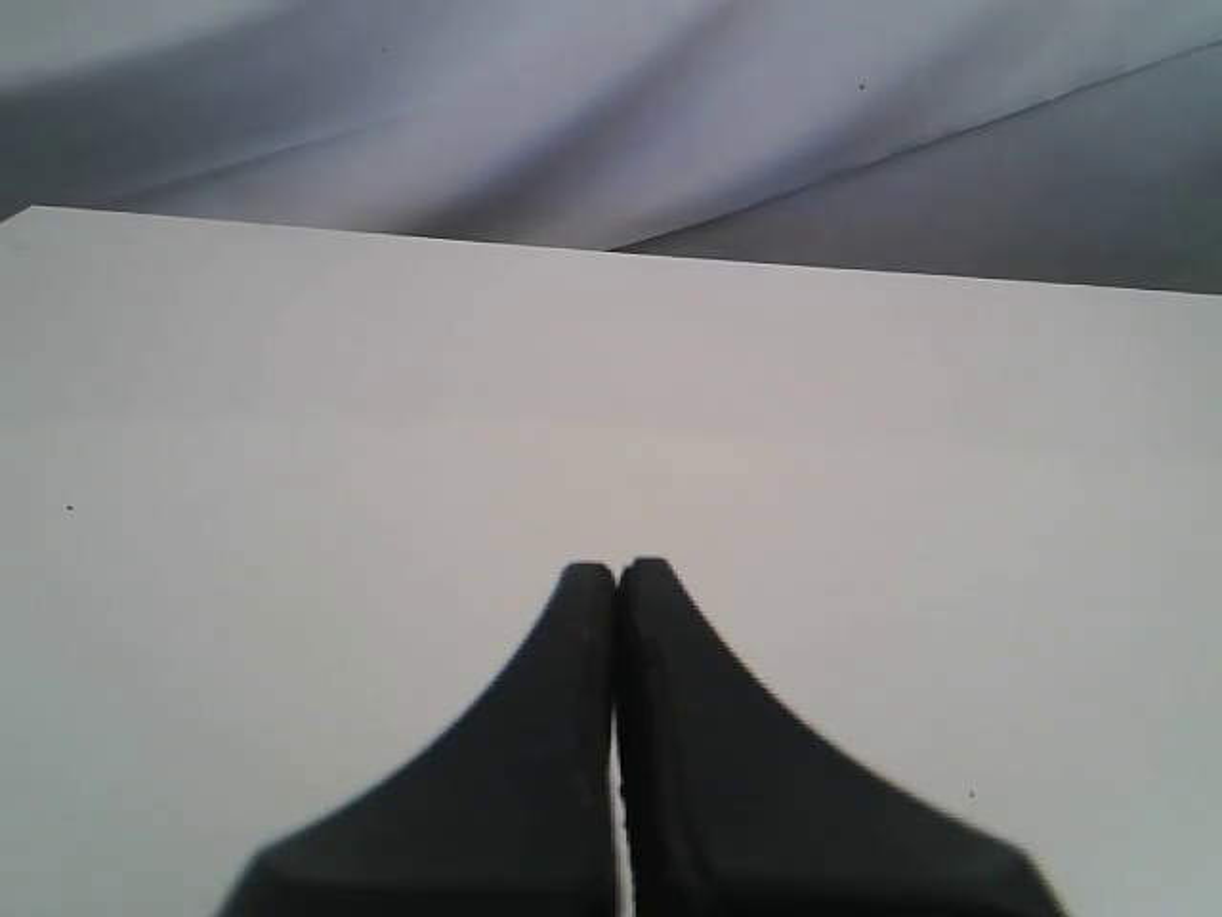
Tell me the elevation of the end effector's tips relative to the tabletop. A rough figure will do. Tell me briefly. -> The tips are 18 cm up.
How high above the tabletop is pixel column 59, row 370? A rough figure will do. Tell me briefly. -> It's 0 cm up.
